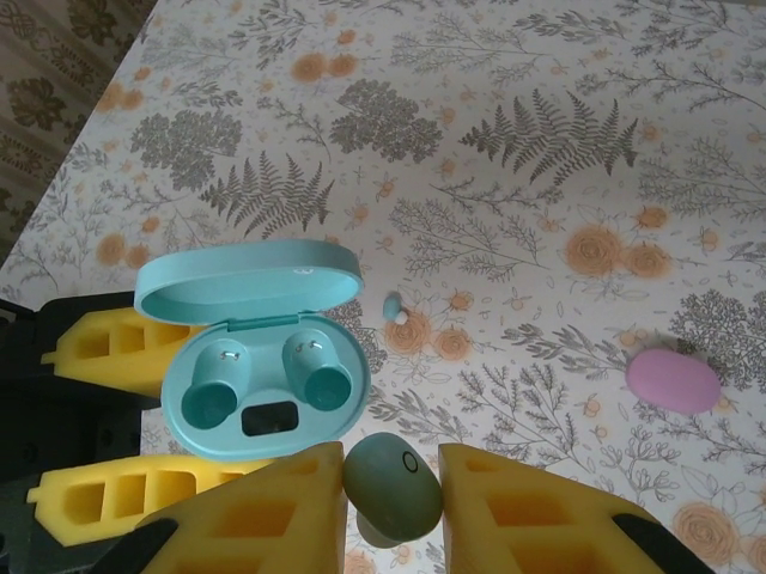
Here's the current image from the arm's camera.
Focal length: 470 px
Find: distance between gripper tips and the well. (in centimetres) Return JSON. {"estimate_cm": 5.1}
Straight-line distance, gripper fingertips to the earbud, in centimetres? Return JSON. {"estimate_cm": 1.0}
